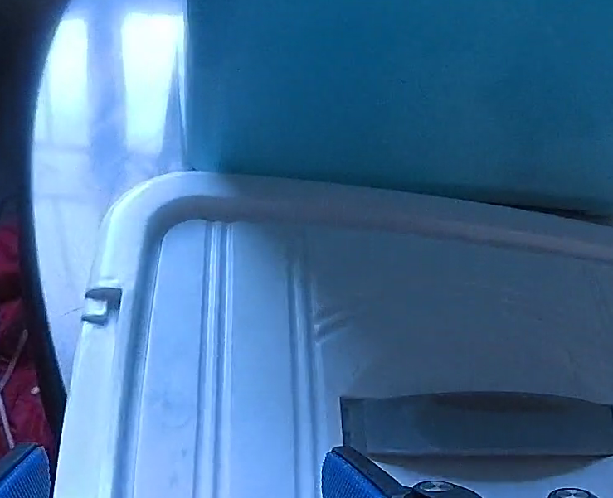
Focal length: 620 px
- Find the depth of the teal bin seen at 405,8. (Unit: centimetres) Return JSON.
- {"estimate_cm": 22.2}
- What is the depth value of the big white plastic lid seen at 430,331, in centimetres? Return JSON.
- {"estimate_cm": 26.1}
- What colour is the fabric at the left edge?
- The fabric at the left edge is red.
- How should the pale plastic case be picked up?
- Grip it by its handle and lift it steadily.
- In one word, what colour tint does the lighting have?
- Blue
